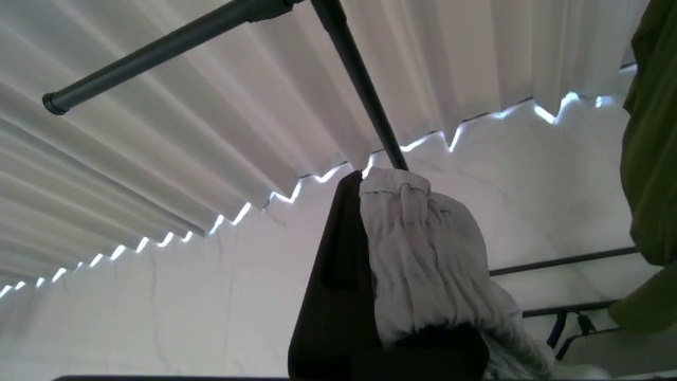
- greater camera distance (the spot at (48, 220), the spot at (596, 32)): the spot at (48, 220)
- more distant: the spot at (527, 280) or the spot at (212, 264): the spot at (212, 264)
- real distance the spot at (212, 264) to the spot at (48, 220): 81.2 centimetres
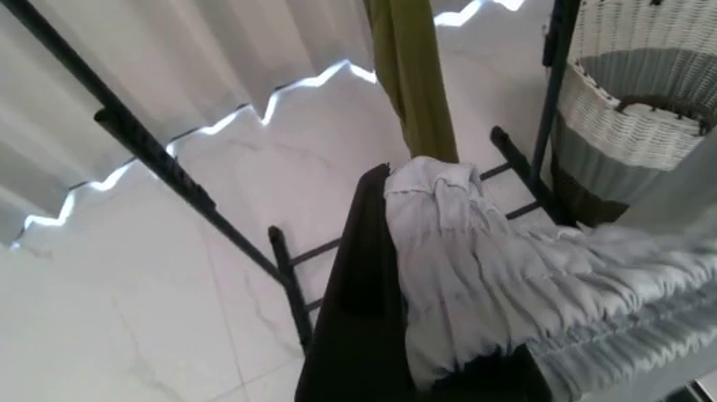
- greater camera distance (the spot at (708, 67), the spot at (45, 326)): the spot at (45, 326)
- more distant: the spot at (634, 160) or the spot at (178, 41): the spot at (178, 41)
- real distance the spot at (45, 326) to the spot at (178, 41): 91.9 centimetres
